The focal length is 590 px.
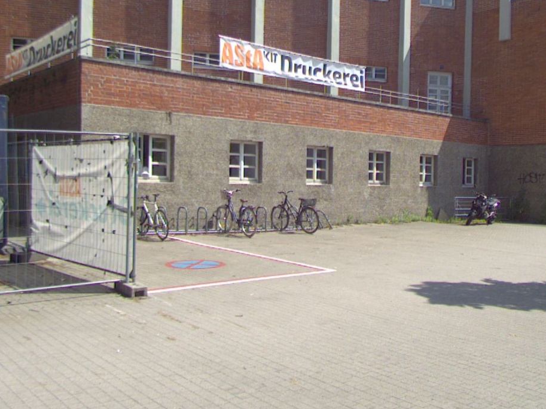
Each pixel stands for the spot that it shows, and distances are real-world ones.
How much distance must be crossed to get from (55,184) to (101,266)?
6.22ft

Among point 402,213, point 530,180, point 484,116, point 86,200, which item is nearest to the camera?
point 86,200

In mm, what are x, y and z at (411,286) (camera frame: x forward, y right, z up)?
(8605, 2012, -1139)

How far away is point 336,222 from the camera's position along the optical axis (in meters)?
19.3

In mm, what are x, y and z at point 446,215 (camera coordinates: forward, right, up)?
(23177, 6782, -392)

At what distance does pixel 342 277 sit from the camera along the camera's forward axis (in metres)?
9.23

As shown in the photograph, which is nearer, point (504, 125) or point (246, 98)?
point (246, 98)

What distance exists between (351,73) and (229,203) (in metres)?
7.24

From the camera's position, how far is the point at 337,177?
1926 cm

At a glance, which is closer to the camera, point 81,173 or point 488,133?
point 81,173

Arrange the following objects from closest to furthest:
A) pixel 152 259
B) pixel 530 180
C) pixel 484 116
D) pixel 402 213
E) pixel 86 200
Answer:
pixel 86 200 < pixel 152 259 < pixel 402 213 < pixel 530 180 < pixel 484 116

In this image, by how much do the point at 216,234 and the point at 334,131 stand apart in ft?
19.9

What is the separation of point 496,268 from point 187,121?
28.1 feet

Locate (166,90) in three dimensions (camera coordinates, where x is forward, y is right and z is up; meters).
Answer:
(15.11, -2.72, 2.81)

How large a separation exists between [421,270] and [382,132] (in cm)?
1126

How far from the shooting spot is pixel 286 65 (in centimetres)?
1817

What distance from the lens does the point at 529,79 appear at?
943 inches

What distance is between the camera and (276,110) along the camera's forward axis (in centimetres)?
1749

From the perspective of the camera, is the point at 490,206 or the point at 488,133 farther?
the point at 488,133

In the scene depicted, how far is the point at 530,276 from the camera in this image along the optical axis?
386 inches

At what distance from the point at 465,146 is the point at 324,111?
26.9 ft

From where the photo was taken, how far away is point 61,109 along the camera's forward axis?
572 inches

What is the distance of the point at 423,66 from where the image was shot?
83.6ft
